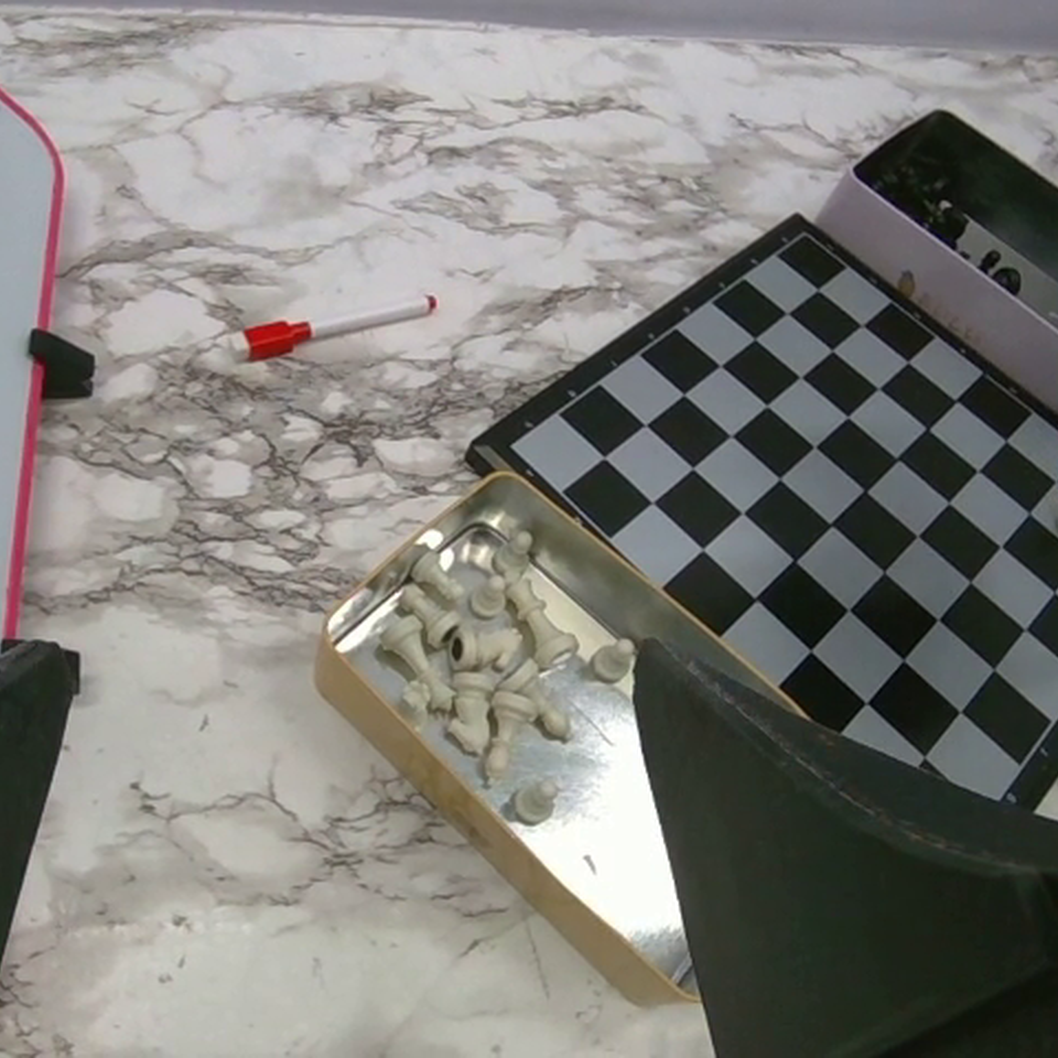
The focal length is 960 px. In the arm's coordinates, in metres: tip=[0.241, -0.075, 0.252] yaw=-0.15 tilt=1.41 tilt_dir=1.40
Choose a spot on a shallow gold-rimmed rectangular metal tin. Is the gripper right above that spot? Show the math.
Shallow gold-rimmed rectangular metal tin: pixel (596, 607)
Where the gripper would land: (285, 919)
Gap right in the picture: about 0.131 m
Gap up in the picture: about 0.131 m
Picture right, in the arm's axes = (cos(yaw), sin(yaw)) = (cos(-0.15), sin(-0.15)) = (0.989, -0.149)
Picture up, in the arm's axes = (-sin(yaw), cos(yaw)) = (0.149, 0.989)
Move = gap right * picture right + gap up * picture up = 0.131 * (0.989, -0.149) + 0.131 * (0.149, 0.989) = (0.149, 0.110) m
New position = tip + move = (0.241, -0.075) + (0.149, 0.110) = (0.390, 0.035) m
Distance to move = sqrt(0.149^2 + 0.110^2) = 0.185 m
Lined up (within 0.02 m)? 0.185 >= 0.02, so no
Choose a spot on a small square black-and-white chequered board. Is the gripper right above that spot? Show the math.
Small square black-and-white chequered board: pixel (816, 468)
Where the gripper would land: (285, 919)
Gap right in the picture: about 0.251 m
Gap up in the picture: about 0.211 m
Picture right, in the arm's axes = (cos(yaw), sin(yaw)) = (cos(-0.15), sin(-0.15)) = (0.989, -0.149)
Picture up, in the arm's axes = (-sin(yaw), cos(yaw)) = (0.149, 0.989)
Move = gap right * picture right + gap up * picture up = 0.251 * (0.989, -0.149) + 0.211 * (0.149, 0.989) = (0.280, 0.171) m
New position = tip + move = (0.241, -0.075) + (0.280, 0.171) = (0.521, 0.096) m
Distance to move = sqrt(0.280^2 + 0.171^2) = 0.328 m
Lined up (within 0.02 m)? 0.328 >= 0.02, so no
